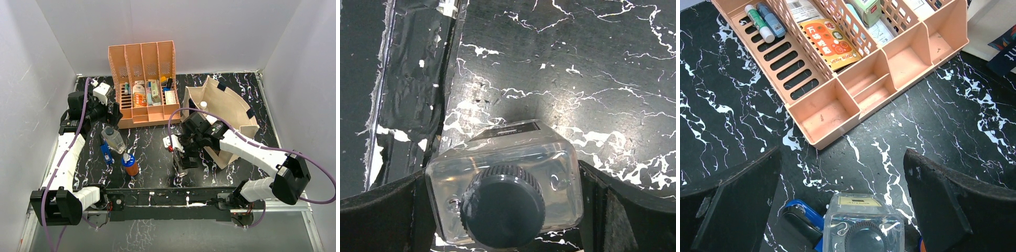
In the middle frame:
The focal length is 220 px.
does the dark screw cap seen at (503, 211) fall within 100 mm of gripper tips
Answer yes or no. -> Yes
